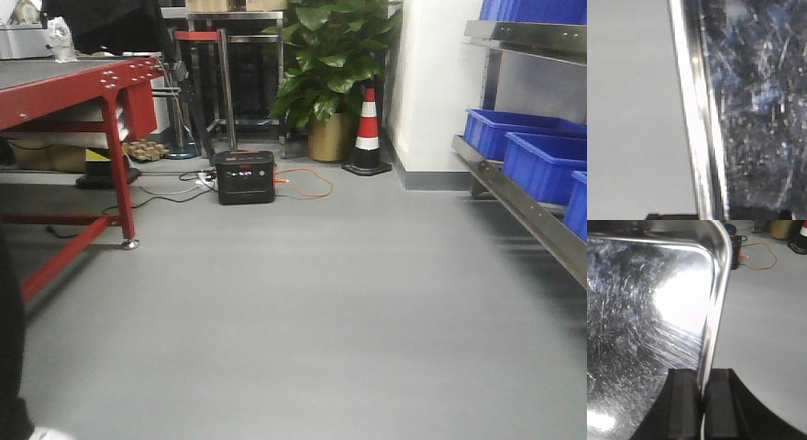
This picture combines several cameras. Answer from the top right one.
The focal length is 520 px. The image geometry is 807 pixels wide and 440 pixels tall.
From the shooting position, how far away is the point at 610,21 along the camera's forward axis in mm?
2129

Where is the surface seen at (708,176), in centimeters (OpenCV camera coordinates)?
(0.3, 1.8, 14.3)

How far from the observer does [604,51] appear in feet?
6.385

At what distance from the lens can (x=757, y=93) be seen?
0.478ft

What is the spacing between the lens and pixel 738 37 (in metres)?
0.151

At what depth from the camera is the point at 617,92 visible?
170.7 centimetres

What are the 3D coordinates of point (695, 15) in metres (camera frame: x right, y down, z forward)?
(0.000, -0.030, 0.162)

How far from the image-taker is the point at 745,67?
147 millimetres

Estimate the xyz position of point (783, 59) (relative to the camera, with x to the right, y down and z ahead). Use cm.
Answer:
(2.5, -1.5, 15.0)

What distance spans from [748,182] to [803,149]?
0.062 ft

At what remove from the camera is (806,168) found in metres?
0.147

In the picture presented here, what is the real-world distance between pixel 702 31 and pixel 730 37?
12mm

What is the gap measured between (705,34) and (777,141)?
0.040 meters

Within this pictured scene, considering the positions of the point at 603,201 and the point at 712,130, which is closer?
the point at 712,130

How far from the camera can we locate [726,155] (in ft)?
0.489

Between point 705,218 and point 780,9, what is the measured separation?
2.88 inches

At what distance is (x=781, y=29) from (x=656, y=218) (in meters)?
0.073

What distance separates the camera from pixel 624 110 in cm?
166.2

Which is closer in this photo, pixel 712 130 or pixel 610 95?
pixel 712 130
